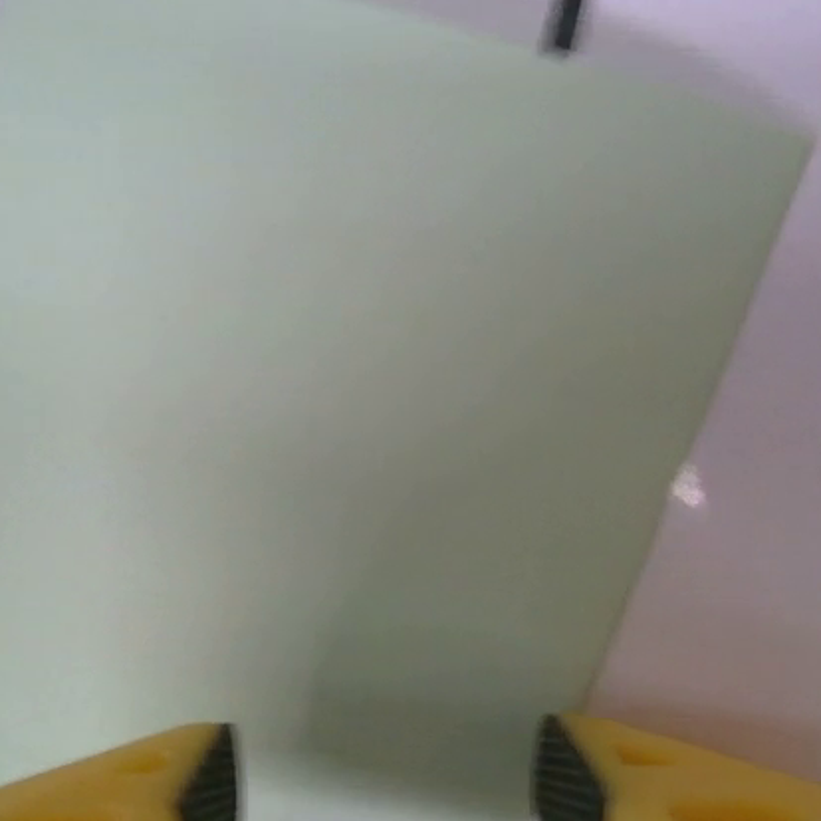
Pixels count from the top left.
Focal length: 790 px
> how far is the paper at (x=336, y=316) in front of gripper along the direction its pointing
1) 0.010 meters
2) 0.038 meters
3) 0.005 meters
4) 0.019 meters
2)
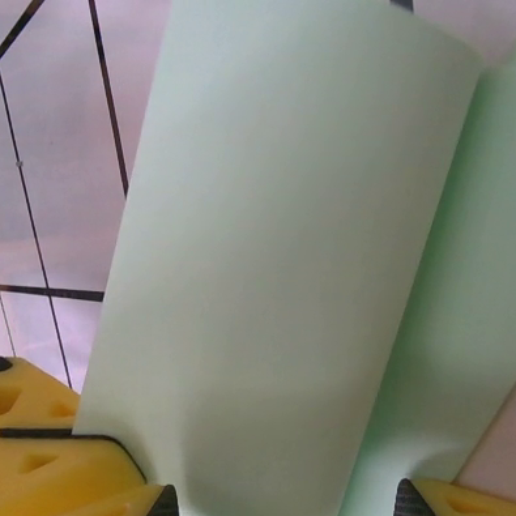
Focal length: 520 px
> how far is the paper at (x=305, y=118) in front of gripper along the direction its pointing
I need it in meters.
0.006 meters
